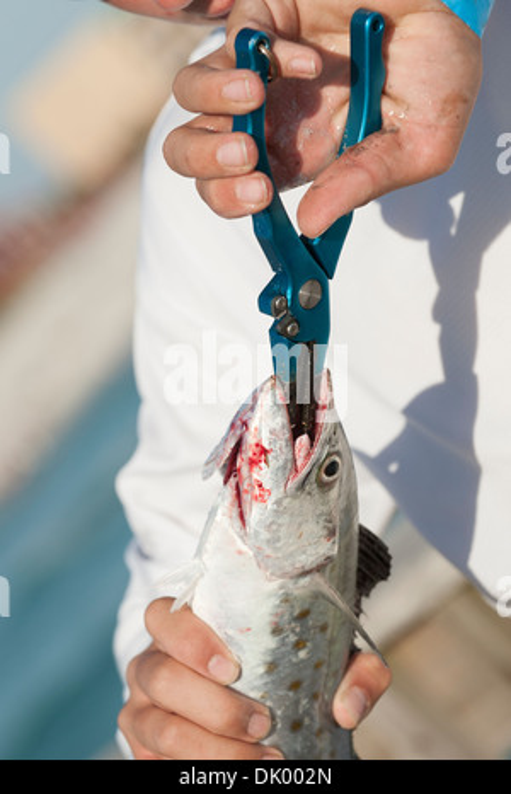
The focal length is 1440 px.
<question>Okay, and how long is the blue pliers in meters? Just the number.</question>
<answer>0.168</answer>
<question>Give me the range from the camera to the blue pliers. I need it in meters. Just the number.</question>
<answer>0.554</answer>
